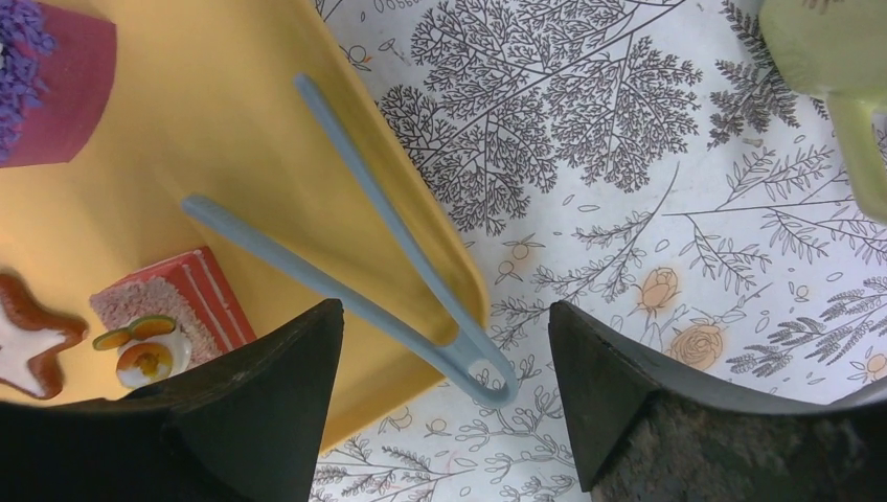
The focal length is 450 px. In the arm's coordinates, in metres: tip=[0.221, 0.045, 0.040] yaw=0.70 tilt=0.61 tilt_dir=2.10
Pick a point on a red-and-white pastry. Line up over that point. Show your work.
Red-and-white pastry: at (38, 332)
Spot straight below the gripper: (436, 279)
Gap right in the picture ≈ -0.145 m
Gap up in the picture ≈ -0.010 m
Picture right, in the arm's axes = (cos(yaw), sin(yaw)) = (cos(0.70), sin(0.70)) = (0.765, 0.644)
Picture up, in the arm's axes = (-sin(yaw), cos(yaw)) = (-0.644, 0.765)
Move = gap right × picture right + gap up × picture up = -0.145 × (0.765, 0.644) + (-0.010) × (-0.644, 0.765) = (-0.104, -0.101) m
Target = tip + move = (0.221, 0.045) + (-0.104, -0.101) = (0.117, -0.056) m
Distance to move = √((-0.104)² + (-0.101)²) = 0.145 m
Lined up before the move (within 0.02 m)? 0.145 ≥ 0.02, so no
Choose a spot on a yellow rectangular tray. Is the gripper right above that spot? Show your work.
Yellow rectangular tray: at (210, 131)
Spot straight below the gripper: (436, 279)
Gap right in the picture ≈ -0.079 m
Gap up in the picture ≈ 0.059 m
Picture right, in the arm's axes = (cos(yaw), sin(yaw)) = (cos(0.70), sin(0.70)) = (0.765, 0.644)
Picture up, in the arm's axes = (-sin(yaw), cos(yaw)) = (-0.644, 0.765)
Move = gap right × picture right + gap up × picture up = -0.079 × (0.765, 0.644) + 0.059 × (-0.644, 0.765) = (-0.098, -0.006) m
Target = tip + move = (0.221, 0.045) + (-0.098, -0.006) = (0.123, 0.039) m
Distance to move = √((-0.098)² + (-0.006)²) = 0.098 m
Lined up (within 0.02 m)? 0.098 ≥ 0.02, so no
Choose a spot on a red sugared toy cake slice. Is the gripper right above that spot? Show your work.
Red sugared toy cake slice: at (180, 288)
Spot straight below the gripper: (436, 279)
Gap right in the picture ≈ -0.084 m
Gap up in the picture ≈ 0.011 m
Picture right, in the arm's axes = (cos(yaw), sin(yaw)) = (cos(0.70), sin(0.70)) = (0.765, 0.644)
Picture up, in the arm's axes = (-sin(yaw), cos(yaw)) = (-0.644, 0.765)
Move = gap right × picture right + gap up × picture up = -0.084 × (0.765, 0.644) + 0.011 × (-0.644, 0.765) = (-0.071, -0.046) m
Target = tip + move = (0.221, 0.045) + (-0.071, -0.046) = (0.150, -0.001) m
Distance to move = √((-0.071)² + (-0.046)²) = 0.085 m
Lined up (within 0.02 m)? 0.085 ≥ 0.02, so no
